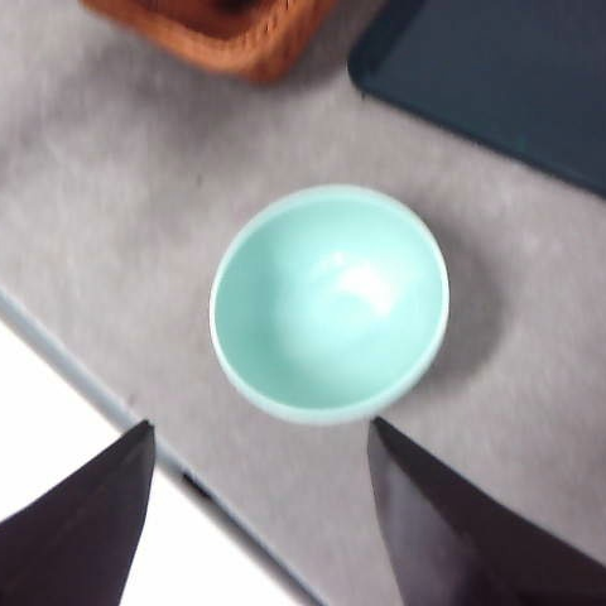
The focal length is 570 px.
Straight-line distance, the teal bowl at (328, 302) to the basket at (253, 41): 16.0 cm.
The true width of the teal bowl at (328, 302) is 12.3 cm.
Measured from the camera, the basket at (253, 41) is 33.6 cm away.
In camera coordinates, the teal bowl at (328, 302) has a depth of 33.5 cm.
